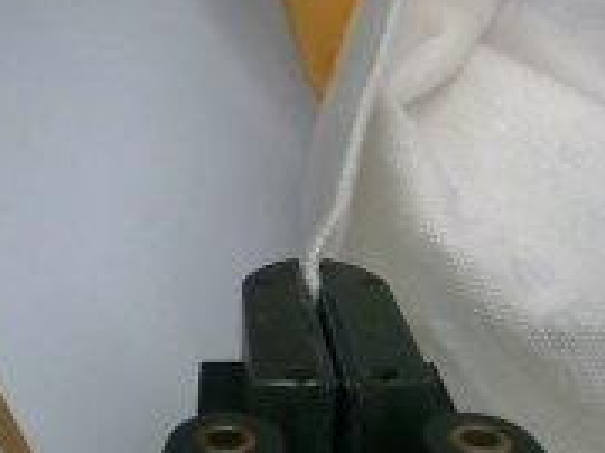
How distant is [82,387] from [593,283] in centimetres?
9.2

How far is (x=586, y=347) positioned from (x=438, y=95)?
0.047 meters

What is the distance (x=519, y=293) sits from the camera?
96 mm

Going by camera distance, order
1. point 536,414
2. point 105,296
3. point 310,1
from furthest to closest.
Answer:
point 310,1, point 105,296, point 536,414

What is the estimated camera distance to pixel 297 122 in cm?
17.4

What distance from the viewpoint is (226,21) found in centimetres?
18.4

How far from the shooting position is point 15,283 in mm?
143

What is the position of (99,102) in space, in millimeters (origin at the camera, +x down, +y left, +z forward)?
(-28, 47, 167)

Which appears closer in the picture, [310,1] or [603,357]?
[603,357]

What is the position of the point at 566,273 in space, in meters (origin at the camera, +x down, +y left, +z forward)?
(0.007, -0.040, 0.116)

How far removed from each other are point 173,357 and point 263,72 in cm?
7.5

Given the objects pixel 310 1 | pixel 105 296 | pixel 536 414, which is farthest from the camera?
pixel 310 1

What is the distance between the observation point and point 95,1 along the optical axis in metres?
0.180

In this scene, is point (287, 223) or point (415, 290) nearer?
point (415, 290)

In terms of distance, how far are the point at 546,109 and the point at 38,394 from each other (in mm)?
103

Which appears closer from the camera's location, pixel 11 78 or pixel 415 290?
pixel 415 290

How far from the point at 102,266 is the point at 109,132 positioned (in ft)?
0.109

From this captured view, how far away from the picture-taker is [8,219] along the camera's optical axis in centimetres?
14.9

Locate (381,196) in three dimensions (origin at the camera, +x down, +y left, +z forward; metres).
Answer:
(-0.004, -0.011, 0.102)

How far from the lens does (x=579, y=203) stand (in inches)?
4.24

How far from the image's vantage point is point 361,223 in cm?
10.7

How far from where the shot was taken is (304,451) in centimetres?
7.4
